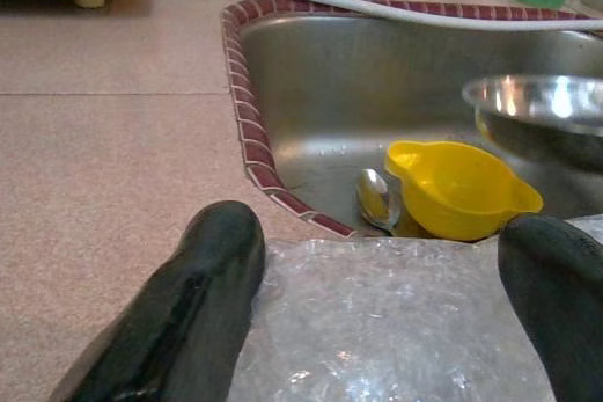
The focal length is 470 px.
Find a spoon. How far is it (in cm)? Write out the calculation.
Location: (379, 204)
Endpoints: (359, 179), (394, 225)
Size in pixels = √((394 − 359)² + (225 − 179)²) = 58 px
Actual size ≈ 5.3 cm
Depth = focal length × actual size / size in pixels = 470 × 5.3 / 58 = 42.9 cm
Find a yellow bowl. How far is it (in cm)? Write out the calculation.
Location: (461, 192)
Endpoints: (403, 191), (536, 191)
Size in pixels = 536 − 403 = 133 px
Actual size ≈ 10.7 cm
Depth = focal length × actual size / size in pixels = 470 × 10.7 / 133 = 37.8 cm
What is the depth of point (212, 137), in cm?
22.3
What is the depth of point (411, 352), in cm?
9.7
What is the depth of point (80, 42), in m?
0.28
